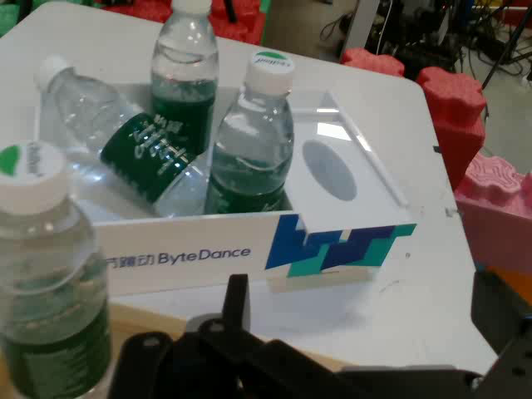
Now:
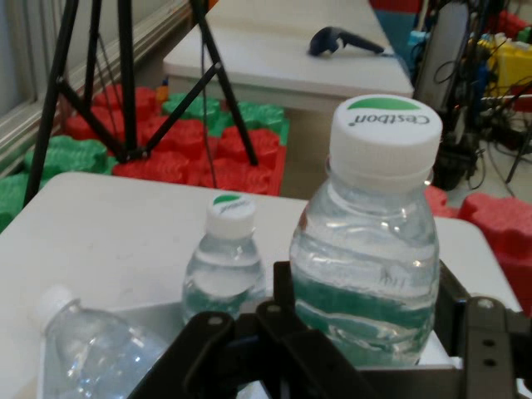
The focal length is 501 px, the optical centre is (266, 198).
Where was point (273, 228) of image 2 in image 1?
[242, 68]
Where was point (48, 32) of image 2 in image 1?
out of view
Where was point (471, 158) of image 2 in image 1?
[450, 59]
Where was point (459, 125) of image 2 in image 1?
[443, 26]
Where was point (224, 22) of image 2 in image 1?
out of view
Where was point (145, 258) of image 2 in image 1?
[127, 76]
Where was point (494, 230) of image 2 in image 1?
[439, 97]
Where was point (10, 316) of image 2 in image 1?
[11, 102]
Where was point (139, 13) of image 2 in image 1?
out of view
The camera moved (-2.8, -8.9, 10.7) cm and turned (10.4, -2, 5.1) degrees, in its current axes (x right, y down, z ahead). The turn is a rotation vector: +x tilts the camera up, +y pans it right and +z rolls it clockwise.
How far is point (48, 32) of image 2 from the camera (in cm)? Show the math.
Same point in image 1: out of view, so can't triangulate
Depth by eye ≈ 95.8 cm
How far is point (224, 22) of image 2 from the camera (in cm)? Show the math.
Same point in image 1: out of view, so can't triangulate
Depth by eye ≈ 153.5 cm
